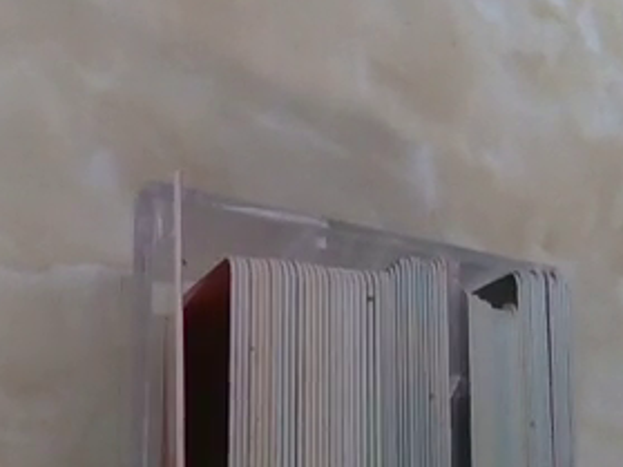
sensor-to-spot at pixel (369, 224) distance = 22 centimetres.
the spot at pixel (445, 206) camera depth = 24 centimetres.
further back: the spot at pixel (128, 220) or the spot at pixel (621, 360) = The spot at pixel (621, 360).
point-to-point distance the spot at pixel (45, 322)–the spot at pixel (369, 224) = 9 centimetres.
Euclidean the spot at pixel (463, 191)–the spot at pixel (315, 70) = 5 centimetres.
the spot at pixel (45, 322)-to-spot at pixel (463, 191) depth gap = 7 centimetres.
depth of the spot at pixel (315, 70) = 22 centimetres.
